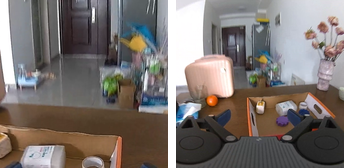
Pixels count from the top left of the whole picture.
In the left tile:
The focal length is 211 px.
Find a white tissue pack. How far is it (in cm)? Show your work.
Location: (44, 160)
Opposite edges: (21, 158), (65, 161)
Apparent size = sqrt((65 - 21)^2 + (161 - 158)^2) = 44 px
Real size ≈ 8.7 cm
Depth = focal length * real size / apparent size = 211 * 8.7 / 44 = 41.7 cm
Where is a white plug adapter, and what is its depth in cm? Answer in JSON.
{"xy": [0, 144], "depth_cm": 43.9}
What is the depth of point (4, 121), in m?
0.623
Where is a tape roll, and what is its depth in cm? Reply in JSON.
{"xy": [93, 167], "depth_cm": 42.5}
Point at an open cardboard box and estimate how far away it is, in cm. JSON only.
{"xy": [117, 157], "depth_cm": 36.0}
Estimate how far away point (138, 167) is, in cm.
43.4
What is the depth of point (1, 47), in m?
2.695
